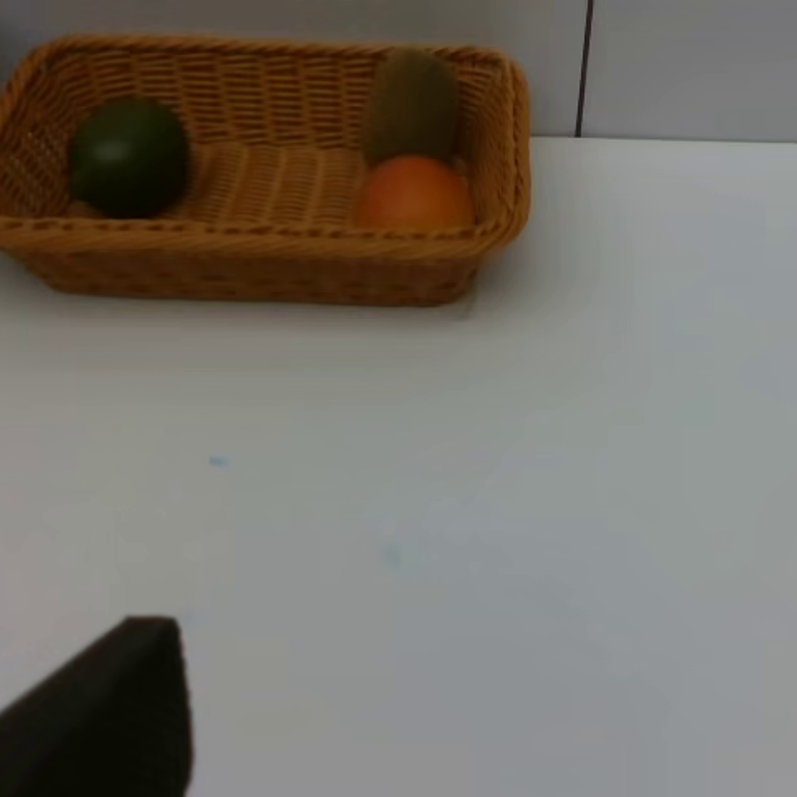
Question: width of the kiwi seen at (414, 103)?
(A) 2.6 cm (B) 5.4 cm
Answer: B

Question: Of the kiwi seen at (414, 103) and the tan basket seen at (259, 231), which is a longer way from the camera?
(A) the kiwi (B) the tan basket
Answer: A

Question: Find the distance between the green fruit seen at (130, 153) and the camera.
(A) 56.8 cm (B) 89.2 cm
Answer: A

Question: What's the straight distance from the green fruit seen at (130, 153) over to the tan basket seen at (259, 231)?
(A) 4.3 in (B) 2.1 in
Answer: A

